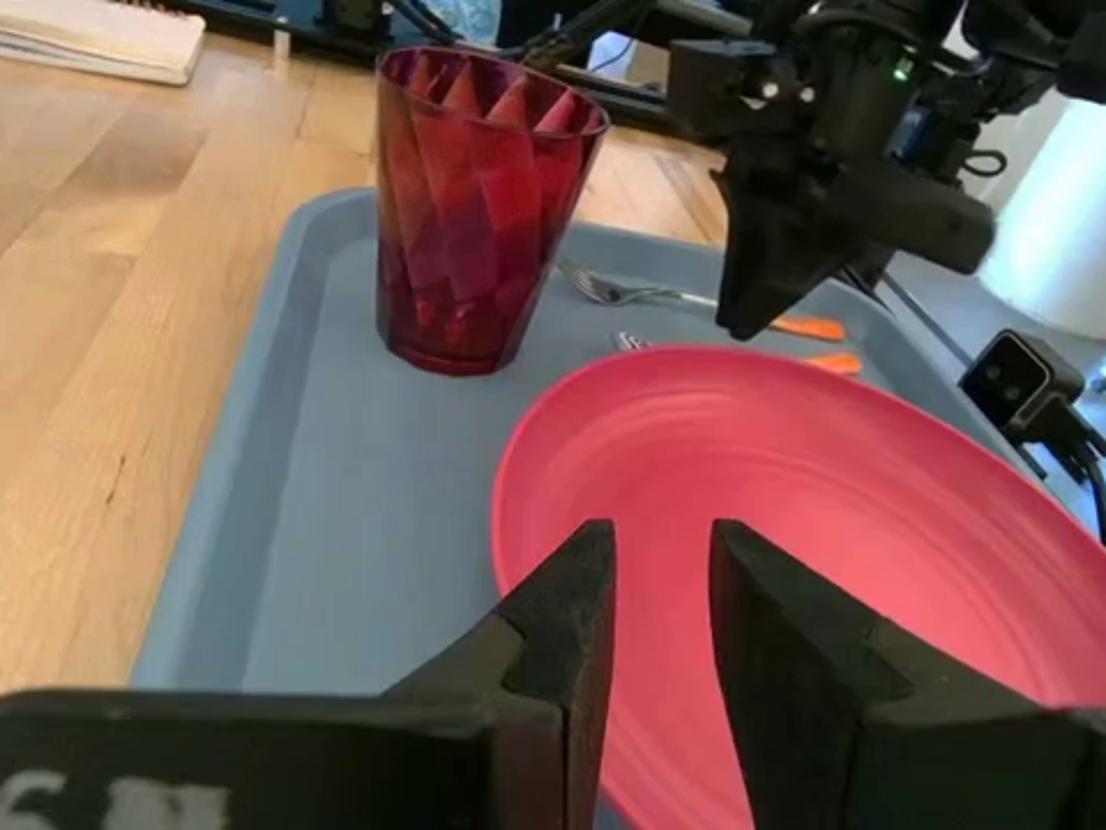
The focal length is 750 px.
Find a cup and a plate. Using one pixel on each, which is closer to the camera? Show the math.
Cup: pixel (487, 127), depth ≈ 25.7 cm
Plate: pixel (678, 436), depth ≈ 32.1 cm
Compare the depths: 25.7 < 32.1
Closer to the camera: cup
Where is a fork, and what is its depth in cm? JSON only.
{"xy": [607, 291], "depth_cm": 43.4}
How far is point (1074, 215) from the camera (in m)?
2.997
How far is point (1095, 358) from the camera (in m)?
3.050
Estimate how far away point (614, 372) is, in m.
0.302
